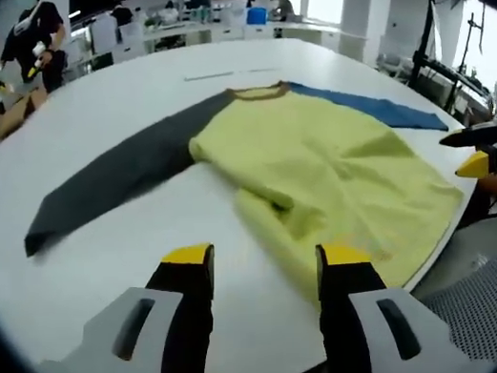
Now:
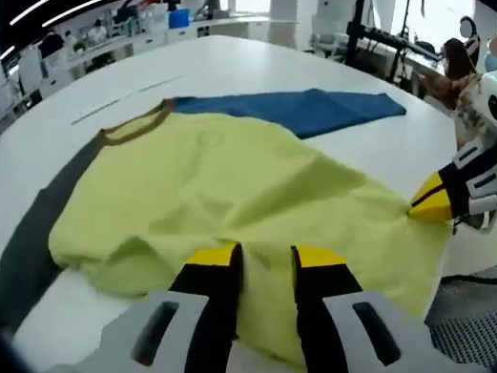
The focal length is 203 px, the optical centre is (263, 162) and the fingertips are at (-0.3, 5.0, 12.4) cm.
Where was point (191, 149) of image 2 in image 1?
[310, 115]
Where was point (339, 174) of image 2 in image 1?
[401, 144]
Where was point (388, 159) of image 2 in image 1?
[431, 152]
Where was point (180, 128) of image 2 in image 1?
[298, 102]
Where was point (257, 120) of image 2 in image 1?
[352, 109]
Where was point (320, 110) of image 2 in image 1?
[390, 114]
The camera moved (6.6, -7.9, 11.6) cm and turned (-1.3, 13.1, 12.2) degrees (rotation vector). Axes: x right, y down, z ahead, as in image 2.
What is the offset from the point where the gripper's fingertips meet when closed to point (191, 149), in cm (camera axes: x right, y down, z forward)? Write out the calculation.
Same point in image 1: (310, 115)
Lens distortion: too large to triangulate
Estimated depth ≈ 22.2 cm
Right of the camera ≈ -8.3 cm
Down from the camera ≈ -1.5 cm
From the fingertips = (right, down, depth) - fingertips = (-8.3, -1.5, 22.2) - (-0.3, 5.0, 12.4) = (-8.0, -6.5, 9.8) cm
If I closed now, would that point be between the fingertips? no
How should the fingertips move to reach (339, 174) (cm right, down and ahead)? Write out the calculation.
Same point in image 1: (401, 144)
Lens distortion: too large to triangulate
Estimated depth ≈ 19.2 cm
Right of the camera ≈ 7.5 cm
Down from the camera ≈ 1.2 cm
From the fingertips = (right, down, depth) - fingertips = (7.5, 1.2, 19.2) - (-0.3, 5.0, 12.4) = (7.8, -3.8, 6.8) cm
If I closed now, would that point be between the fingertips? no
